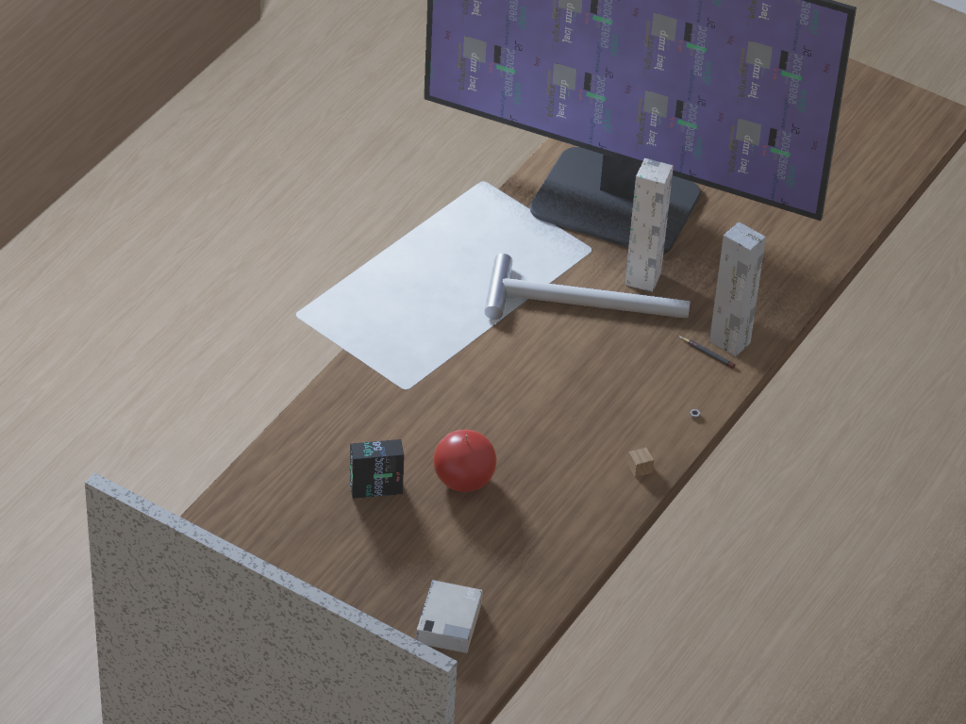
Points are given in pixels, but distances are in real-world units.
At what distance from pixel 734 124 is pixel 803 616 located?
99.7 centimetres

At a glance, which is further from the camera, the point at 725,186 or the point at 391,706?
the point at 725,186

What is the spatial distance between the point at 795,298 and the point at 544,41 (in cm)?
51.2

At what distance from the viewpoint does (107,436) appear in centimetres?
516.1

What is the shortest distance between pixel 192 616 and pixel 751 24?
1123 millimetres

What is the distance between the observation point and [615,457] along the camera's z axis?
162.76 inches

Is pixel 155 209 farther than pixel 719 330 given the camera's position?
Yes

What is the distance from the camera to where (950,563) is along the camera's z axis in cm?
503.7

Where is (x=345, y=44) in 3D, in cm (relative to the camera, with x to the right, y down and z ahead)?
(-26.6, -61.5, 592.2)

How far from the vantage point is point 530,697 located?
4.80 meters

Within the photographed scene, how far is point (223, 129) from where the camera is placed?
573.0 centimetres

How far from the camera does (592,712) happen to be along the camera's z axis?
4.79m

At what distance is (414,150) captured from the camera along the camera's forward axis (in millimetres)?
5711

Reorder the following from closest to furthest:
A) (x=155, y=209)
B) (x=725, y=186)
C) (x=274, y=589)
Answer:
1. (x=274, y=589)
2. (x=725, y=186)
3. (x=155, y=209)

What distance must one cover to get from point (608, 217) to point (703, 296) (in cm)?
20.0

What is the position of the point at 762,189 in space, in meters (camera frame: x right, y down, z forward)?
(0.399, -0.247, 4.359)

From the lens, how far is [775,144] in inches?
169.09
